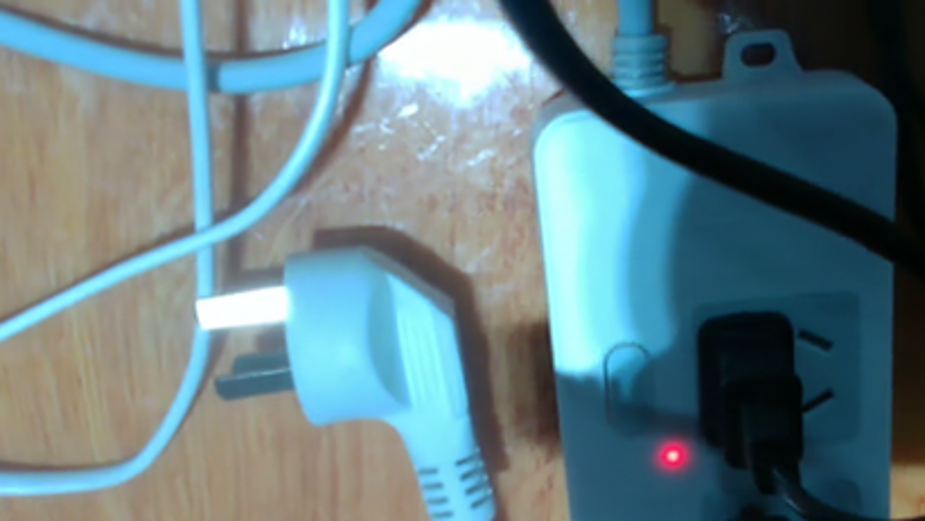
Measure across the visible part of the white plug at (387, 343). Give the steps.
Actual size ≈ 3.4 cm
Edge pixels: (337, 423), (425, 284)
Size in pixels = √((425 - 337)² + (423 - 284)²) = 165 px
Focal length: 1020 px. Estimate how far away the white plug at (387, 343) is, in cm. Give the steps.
Distance = focal length · actual size / size in pixels = 1020 · 3.4 / 165 = 21.0 cm
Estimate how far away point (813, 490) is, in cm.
21.9
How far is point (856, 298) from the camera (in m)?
0.205
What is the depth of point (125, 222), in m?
0.224
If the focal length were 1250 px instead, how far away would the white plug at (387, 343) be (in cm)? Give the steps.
Distance = focal length · actual size / size in pixels = 1250 · 3.4 / 165 = 25.8 cm
